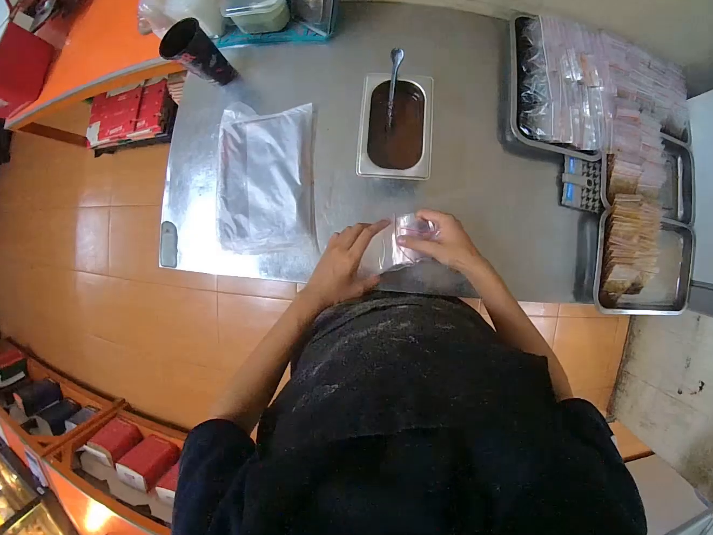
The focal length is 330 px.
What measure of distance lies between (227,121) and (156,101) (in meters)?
0.966

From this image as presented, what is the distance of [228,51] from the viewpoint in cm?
56.4

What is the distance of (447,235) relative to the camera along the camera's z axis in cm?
49.9

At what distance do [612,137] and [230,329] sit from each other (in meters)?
1.585

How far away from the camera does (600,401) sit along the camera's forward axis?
136.3cm

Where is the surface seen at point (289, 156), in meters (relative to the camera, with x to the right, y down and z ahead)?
(-0.123, -0.199, 0.571)

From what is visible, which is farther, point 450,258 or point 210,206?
point 210,206

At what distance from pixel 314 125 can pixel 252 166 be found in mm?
138

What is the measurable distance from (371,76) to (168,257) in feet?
1.760

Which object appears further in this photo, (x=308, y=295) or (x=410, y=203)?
(x=410, y=203)

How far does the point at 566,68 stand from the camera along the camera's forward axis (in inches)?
17.80

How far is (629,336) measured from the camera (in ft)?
4.069

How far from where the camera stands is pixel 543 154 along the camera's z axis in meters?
0.557

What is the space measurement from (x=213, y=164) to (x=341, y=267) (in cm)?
34.6

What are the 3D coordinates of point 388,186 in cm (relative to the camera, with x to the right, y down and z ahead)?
(5.6, -14.5, 58.6)

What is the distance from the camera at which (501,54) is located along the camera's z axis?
53.1cm

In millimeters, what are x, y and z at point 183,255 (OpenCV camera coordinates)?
(-365, -24, 630)

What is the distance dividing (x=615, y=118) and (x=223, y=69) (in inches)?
30.62

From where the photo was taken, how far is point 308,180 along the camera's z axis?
0.583m

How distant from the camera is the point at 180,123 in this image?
0.596 meters

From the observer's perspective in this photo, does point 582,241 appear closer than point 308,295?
No
